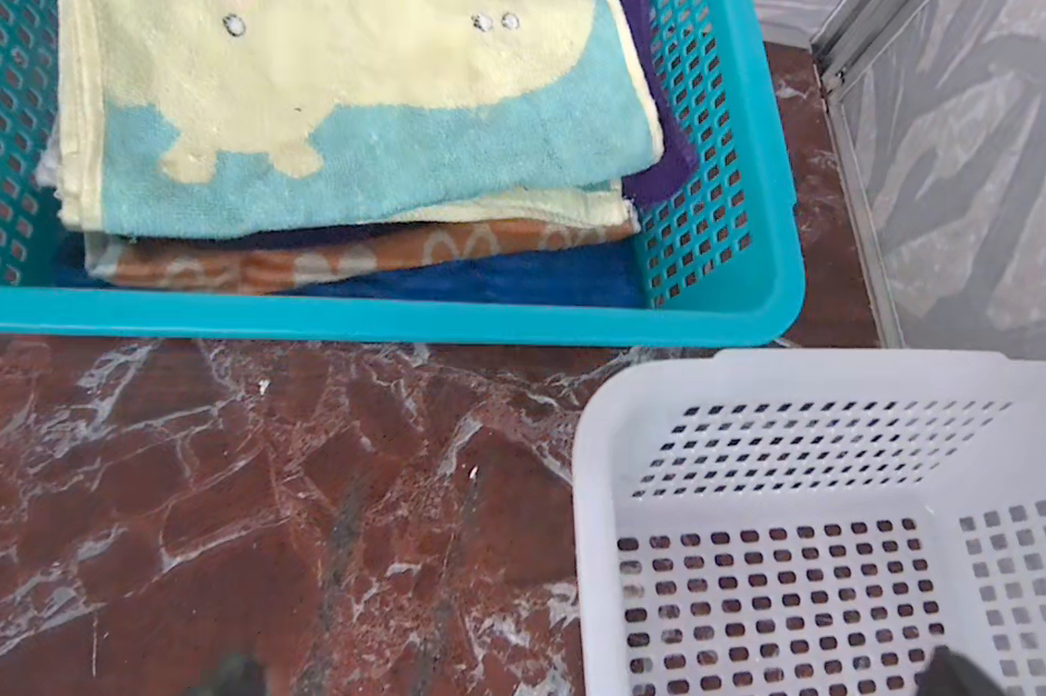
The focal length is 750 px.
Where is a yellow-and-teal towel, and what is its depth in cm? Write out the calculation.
Position in the image: (341, 46)
Edge pixels: (58, 76), (643, 76)
Size in the image = 643 − 58 = 585 px
Real size ≈ 25.1 cm
Distance = focal length × real size / size in the image = 750 × 25.1 / 585 = 32.2 cm
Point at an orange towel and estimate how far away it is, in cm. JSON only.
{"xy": [234, 267], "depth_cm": 33.5}
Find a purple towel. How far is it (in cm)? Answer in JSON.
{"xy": [669, 168], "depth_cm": 38.3}
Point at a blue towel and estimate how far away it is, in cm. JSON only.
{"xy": [523, 281], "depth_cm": 38.9}
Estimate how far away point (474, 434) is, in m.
0.361
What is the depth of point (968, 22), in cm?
47.5
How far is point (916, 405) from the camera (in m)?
0.325
